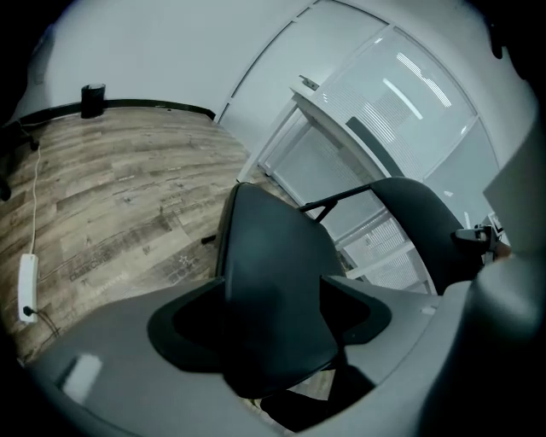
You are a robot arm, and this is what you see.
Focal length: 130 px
Let me know whether the surface at (268,110) is farther from the camera than 57 cm. -> Yes
Let me know whether the surface at (298,202) is farther from the camera than 190 cm. -> No
Let me know whether the surface at (208,182) is farther from the camera than 200 cm. -> No
Let me know whether the surface at (281,189) is farther from the camera than 110 cm. -> Yes
Let me know whether the surface at (229,230) is farther from the camera than 10 cm. -> Yes
Let me know whether the surface at (291,276) is farther from the camera than 47 cm. -> No
What's the as-the-crow-flies distance from the surface at (208,182) to the surface at (229,230)? -> 74.4 cm
